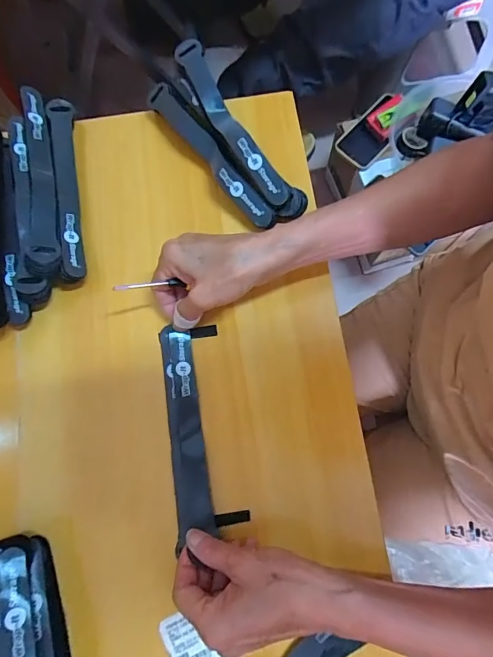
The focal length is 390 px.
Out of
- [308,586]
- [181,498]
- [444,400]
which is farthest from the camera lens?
[444,400]

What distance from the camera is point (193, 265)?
307 mm

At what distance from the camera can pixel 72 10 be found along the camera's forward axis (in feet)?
3.01

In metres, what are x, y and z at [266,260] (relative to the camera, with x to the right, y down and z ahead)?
(0.015, -0.051, 0.297)

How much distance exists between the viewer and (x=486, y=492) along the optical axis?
35.3 centimetres

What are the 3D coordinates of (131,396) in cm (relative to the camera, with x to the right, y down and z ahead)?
(-10.7, 6.3, 36.5)

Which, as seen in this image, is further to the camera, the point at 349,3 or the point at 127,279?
the point at 349,3

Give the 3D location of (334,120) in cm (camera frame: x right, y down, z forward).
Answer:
(22.0, -52.1, 98.6)

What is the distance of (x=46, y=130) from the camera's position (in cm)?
39.0

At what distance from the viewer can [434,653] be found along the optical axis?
23.7 centimetres

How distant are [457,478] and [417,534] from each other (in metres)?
0.10

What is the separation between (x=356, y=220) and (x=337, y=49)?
0.58m

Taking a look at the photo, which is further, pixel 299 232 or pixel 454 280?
pixel 454 280

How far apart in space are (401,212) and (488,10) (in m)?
0.80

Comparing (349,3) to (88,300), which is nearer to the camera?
(88,300)

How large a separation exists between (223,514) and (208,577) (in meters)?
0.04

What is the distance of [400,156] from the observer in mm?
738

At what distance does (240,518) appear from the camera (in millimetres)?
326

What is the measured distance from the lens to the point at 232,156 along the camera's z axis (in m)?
0.36

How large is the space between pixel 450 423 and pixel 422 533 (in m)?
0.14

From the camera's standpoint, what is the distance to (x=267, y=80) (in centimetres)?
73.7

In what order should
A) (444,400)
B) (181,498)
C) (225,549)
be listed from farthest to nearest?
(444,400) → (181,498) → (225,549)

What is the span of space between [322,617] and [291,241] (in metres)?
0.25
